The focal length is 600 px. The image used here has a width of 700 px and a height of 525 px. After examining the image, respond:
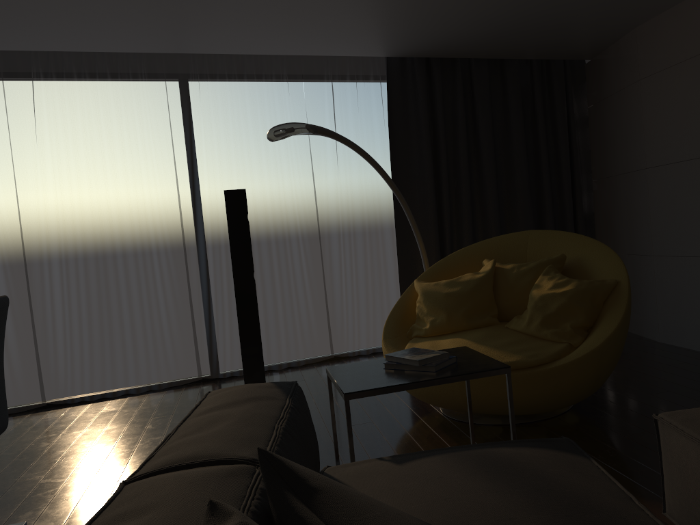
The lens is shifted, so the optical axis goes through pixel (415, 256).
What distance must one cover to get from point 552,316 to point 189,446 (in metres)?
2.34

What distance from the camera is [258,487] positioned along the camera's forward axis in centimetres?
105

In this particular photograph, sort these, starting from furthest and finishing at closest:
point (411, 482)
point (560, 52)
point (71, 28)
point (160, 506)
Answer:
point (560, 52)
point (71, 28)
point (411, 482)
point (160, 506)

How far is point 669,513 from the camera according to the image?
2.01 m

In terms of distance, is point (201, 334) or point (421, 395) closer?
point (421, 395)

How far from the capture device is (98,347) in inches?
181

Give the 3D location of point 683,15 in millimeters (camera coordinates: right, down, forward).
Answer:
(1878, -1693, 4223)

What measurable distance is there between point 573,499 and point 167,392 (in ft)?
13.2

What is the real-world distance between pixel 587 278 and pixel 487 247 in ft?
2.58

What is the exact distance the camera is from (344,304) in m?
5.27

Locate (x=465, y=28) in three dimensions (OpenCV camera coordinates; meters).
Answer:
(0.36, -1.66, 4.37)

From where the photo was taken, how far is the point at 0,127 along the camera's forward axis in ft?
14.2

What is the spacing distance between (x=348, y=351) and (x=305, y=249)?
98 cm

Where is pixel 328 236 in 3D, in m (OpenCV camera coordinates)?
(-0.77, -0.18, 5.27)

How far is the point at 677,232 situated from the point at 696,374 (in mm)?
1160

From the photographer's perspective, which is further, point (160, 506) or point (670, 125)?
point (670, 125)

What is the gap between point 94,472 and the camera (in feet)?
10.0

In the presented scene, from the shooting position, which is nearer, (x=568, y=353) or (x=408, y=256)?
(x=568, y=353)

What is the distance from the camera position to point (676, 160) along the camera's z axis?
14.6 ft

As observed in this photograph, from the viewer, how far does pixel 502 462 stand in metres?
1.60

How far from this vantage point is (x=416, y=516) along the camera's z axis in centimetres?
135

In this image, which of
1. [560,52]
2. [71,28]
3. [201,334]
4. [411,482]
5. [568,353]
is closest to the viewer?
[411,482]

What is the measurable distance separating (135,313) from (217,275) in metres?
0.67
